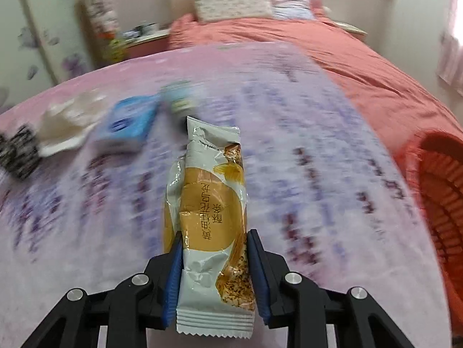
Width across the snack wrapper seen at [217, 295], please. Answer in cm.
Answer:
~3.3cm.
